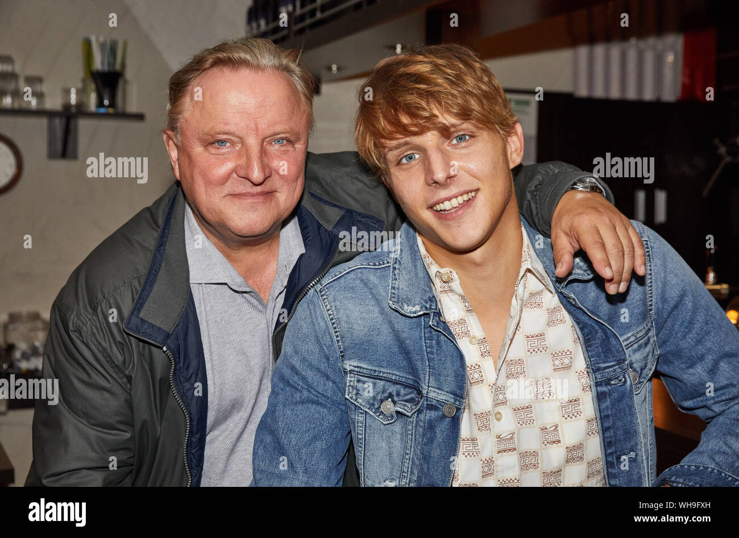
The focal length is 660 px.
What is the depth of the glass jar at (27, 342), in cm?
273.2
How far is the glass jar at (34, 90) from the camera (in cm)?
279.7
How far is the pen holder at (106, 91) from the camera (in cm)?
284.4
